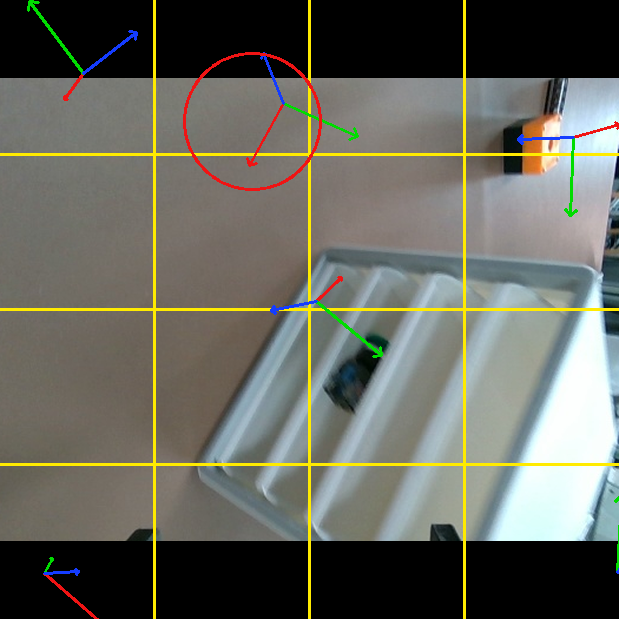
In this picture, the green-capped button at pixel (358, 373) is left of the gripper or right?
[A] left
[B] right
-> B
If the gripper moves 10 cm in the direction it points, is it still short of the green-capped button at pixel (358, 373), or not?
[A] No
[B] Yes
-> B
